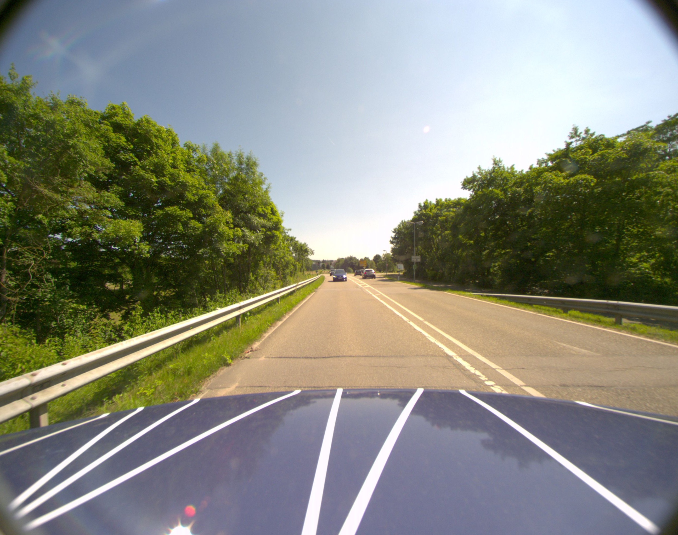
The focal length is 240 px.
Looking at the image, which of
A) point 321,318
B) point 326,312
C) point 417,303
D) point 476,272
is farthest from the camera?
point 476,272

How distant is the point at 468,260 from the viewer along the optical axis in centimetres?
2273

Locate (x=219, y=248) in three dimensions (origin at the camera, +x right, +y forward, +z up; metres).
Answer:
(-5.48, 10.82, 0.99)

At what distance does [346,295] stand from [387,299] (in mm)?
3547

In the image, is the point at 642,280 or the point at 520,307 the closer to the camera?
the point at 520,307

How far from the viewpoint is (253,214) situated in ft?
51.8

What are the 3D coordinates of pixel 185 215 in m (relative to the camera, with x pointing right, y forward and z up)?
(-6.34, 9.76, 2.23)

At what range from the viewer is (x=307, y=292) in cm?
1570

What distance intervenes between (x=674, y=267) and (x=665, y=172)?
13.0ft

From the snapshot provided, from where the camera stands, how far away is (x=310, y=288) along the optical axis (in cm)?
1919

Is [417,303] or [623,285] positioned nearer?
[417,303]

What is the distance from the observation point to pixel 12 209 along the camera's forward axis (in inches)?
249

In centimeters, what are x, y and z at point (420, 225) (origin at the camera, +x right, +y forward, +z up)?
(1001, 2972, 558)

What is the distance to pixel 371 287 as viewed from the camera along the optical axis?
18727 millimetres

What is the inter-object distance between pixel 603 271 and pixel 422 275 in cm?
2676

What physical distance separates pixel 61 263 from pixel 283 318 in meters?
7.52

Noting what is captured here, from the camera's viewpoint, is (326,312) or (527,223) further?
(527,223)

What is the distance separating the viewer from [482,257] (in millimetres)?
20651

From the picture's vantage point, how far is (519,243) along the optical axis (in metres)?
14.7

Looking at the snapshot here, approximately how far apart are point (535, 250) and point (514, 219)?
9.01 ft

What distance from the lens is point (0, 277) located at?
6401 mm

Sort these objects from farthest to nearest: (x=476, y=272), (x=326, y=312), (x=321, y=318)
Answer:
1. (x=476, y=272)
2. (x=326, y=312)
3. (x=321, y=318)

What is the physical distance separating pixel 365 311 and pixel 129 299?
1429 centimetres
